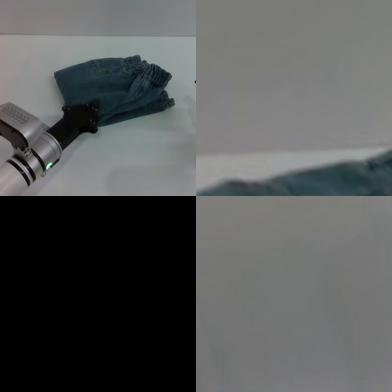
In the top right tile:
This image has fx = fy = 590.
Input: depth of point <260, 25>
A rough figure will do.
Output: Somewhere near 44 cm.
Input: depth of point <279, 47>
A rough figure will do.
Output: Somewhere near 45 cm.
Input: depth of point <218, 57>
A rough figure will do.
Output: Somewhere near 43 cm.
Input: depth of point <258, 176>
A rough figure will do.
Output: Somewhere near 44 cm.
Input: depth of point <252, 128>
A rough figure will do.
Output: Somewhere near 46 cm.
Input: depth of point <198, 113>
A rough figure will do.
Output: Somewhere near 44 cm.
